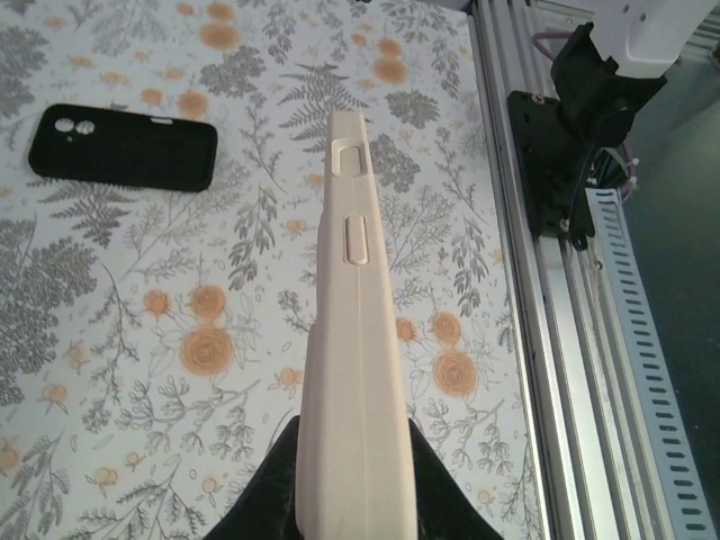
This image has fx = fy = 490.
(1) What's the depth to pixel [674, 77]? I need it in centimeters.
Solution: 70.2 centimeters
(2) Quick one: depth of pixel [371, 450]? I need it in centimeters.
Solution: 6.1 centimeters
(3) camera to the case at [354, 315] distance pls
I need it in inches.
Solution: 3.0 inches
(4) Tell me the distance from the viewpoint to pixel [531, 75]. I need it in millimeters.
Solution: 626 millimeters
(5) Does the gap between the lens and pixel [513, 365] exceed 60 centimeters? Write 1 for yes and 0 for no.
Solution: 0
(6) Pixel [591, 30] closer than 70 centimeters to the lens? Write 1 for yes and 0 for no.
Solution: 1
